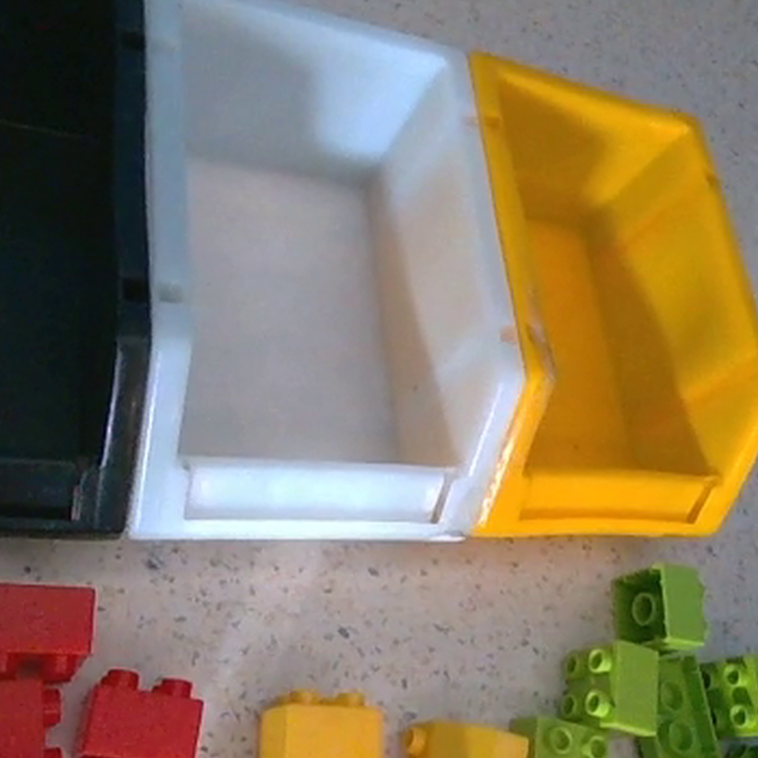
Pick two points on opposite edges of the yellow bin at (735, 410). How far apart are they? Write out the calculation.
Real size ≈ 18.2 cm
Edge pixels: (624, 101), (628, 534)
Apparent size = √((628 − 624)² + (534 − 101)²) = 433 px
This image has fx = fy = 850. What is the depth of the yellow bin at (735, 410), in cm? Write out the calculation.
Depth = focal length × real size ÷ apparent size = 850 × 18.2 ÷ 433 = 35.7 cm
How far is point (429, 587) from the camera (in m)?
0.33
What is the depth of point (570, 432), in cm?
37.9
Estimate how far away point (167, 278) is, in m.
0.24
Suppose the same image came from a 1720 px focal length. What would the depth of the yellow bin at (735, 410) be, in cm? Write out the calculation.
Depth = focal length × real size ÷ apparent size = 1720 × 18.2 ÷ 433 = 72.3 cm
